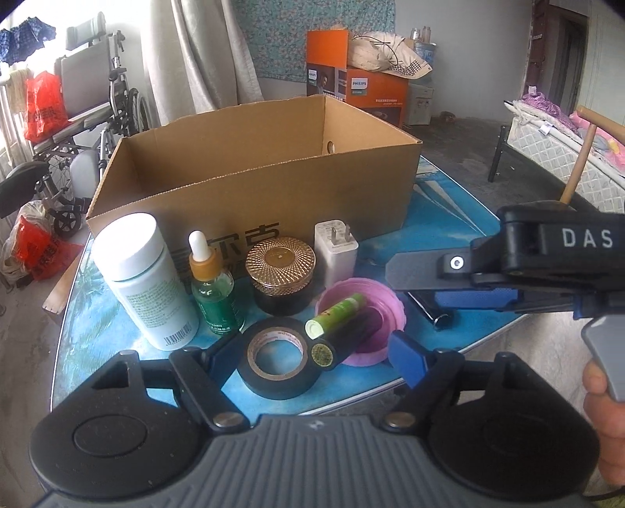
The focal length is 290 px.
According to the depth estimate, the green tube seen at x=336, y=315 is 206 millimeters from the camera.
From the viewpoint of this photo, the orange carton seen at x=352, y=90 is 1269 millimeters away.
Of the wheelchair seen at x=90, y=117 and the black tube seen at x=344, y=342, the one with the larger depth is the wheelchair.
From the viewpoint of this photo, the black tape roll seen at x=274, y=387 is 189 millimeters away.
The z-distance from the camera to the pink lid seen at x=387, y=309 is 238 millimeters.
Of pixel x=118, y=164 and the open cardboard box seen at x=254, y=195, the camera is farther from pixel x=118, y=164.
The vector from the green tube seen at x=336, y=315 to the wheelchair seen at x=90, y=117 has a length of 1415 millimeters.
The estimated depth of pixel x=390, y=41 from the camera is 1247 millimeters.
